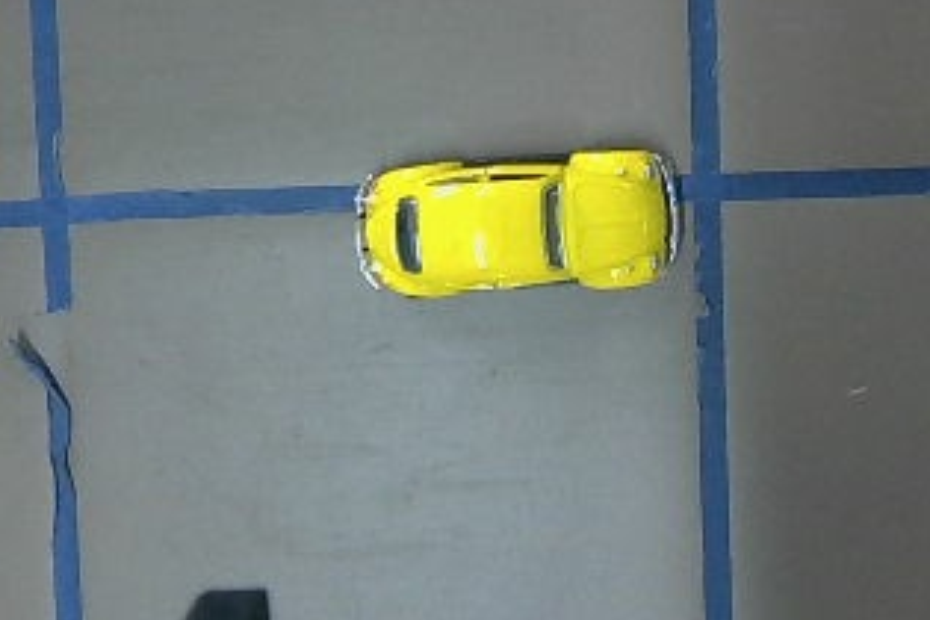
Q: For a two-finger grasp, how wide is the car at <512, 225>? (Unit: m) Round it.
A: 0.04 metres
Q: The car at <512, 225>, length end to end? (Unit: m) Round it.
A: 0.11 metres
